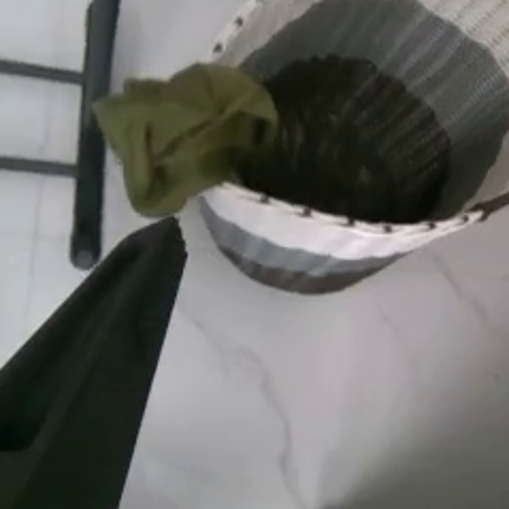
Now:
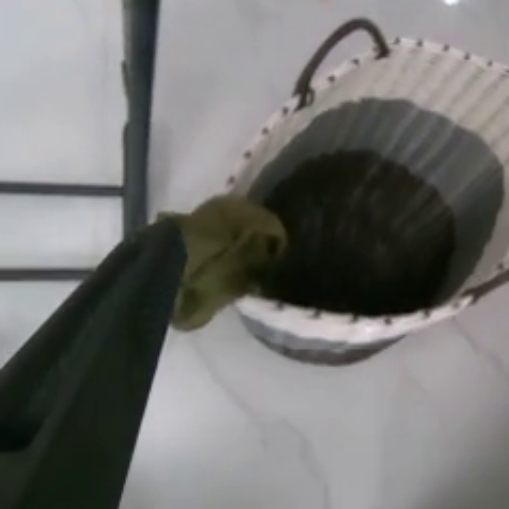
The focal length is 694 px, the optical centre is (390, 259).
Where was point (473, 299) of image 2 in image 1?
[483, 215]
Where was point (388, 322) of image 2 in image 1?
[388, 230]
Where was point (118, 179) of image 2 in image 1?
[77, 65]
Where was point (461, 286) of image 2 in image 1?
[464, 205]
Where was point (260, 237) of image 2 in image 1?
[247, 118]
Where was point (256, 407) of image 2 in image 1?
[216, 333]
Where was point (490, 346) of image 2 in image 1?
[472, 290]
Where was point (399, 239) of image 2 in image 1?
[386, 165]
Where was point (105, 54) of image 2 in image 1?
out of view
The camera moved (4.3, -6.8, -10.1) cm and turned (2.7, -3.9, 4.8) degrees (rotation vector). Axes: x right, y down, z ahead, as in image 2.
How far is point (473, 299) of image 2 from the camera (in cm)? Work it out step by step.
Same point in image 1: (483, 215)
Lens distortion: small
With the camera's turn undone = (483, 215) rotated by (-2.7, 3.9, -4.8) degrees = (529, 238)
Disparity in y = 238 - 299 = -61 px
Pixels from centre = 238 - 259 = -21 px
Depth = (focal length * move down - pixels from centre * move ahead) / disparity = (694 * (-6.8) - (-21) * (-10.1)) / (-61) = (-4719.2 - 212.1) / (-61) = -4931.3 / (-61) = 80.8 cm
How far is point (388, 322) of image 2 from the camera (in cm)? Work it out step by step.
Same point in image 1: (388, 230)
Lens distortion: small
With the camera's turn undone = (388, 230) rotated by (-2.7, 3.9, -4.8) degrees = (434, 261)
Disparity in y = 261 - 322 = -61 px
Pixels from centre = 261 - 259 = 2 px
Depth = (focal length * move down - pixels from centre * move ahead) / disparity = (694 * (-6.8) - 2 * (-10.1)) / (-61) = (-4719.2 - (-20.2)) / (-61) = -4699 / (-61) = 77.0 cm
